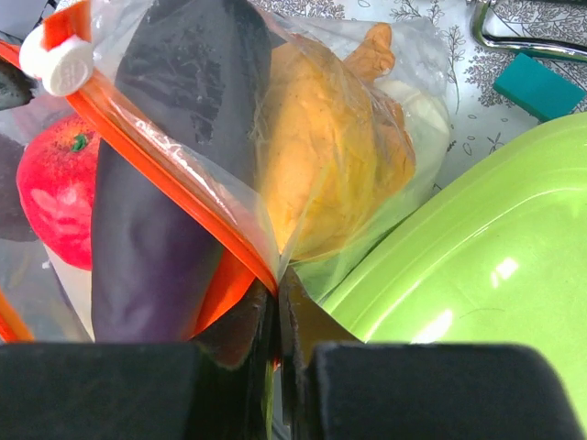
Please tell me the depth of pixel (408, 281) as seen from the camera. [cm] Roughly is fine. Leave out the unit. 28
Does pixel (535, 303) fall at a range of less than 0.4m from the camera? yes
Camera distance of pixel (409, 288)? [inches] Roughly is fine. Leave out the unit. 11
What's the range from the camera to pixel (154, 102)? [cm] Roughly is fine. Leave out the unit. 12
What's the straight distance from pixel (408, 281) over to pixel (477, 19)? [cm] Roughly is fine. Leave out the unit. 19
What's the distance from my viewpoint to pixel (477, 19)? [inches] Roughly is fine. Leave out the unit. 11
